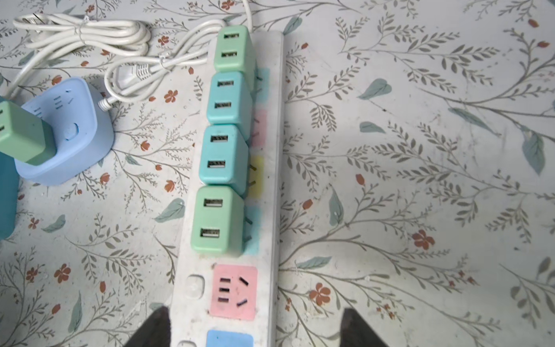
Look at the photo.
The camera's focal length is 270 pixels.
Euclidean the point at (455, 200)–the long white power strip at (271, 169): 15 cm
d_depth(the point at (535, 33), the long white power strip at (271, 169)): 4 cm
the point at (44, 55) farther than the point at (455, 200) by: 8 cm
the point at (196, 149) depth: 25 cm
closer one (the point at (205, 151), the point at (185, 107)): the point at (205, 151)
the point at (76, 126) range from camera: 26 cm
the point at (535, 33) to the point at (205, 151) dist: 32 cm
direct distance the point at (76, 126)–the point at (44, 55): 14 cm
